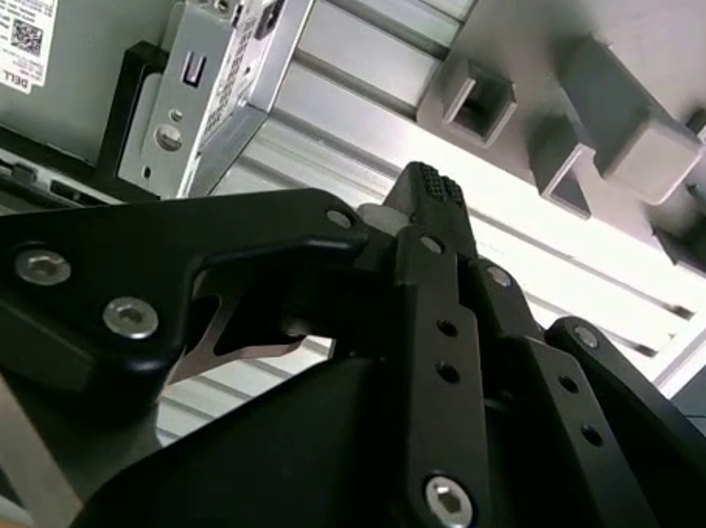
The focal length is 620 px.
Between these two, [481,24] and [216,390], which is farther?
[216,390]

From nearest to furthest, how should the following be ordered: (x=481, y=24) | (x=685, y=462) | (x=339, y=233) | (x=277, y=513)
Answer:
(x=277, y=513), (x=685, y=462), (x=339, y=233), (x=481, y=24)

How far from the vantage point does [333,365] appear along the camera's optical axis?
0.09m

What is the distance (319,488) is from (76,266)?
4.1 centimetres

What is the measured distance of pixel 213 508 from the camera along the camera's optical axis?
6.2cm

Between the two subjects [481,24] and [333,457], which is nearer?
[333,457]

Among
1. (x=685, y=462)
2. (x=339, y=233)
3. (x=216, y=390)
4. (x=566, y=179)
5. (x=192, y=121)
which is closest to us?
(x=685, y=462)

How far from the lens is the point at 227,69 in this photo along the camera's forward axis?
0.20m

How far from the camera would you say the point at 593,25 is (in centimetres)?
32.3

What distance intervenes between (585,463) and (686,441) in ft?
0.10

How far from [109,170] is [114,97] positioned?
2.7 centimetres

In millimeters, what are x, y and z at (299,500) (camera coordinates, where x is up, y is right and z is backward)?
(-25, -6, -66)

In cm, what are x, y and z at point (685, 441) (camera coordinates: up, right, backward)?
(-2.8, 5.3, -9.6)

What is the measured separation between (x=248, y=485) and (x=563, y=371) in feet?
0.17

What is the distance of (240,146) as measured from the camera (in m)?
0.33

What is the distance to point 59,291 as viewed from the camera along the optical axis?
0.07 metres

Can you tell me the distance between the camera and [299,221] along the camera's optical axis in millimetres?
109

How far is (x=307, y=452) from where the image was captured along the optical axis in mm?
72

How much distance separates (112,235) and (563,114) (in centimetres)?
31.9

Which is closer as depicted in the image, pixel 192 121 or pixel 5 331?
pixel 5 331

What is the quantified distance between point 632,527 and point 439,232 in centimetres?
7.6

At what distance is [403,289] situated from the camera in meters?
0.10

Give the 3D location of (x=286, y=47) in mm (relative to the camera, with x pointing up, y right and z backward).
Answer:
(124, -38, -349)
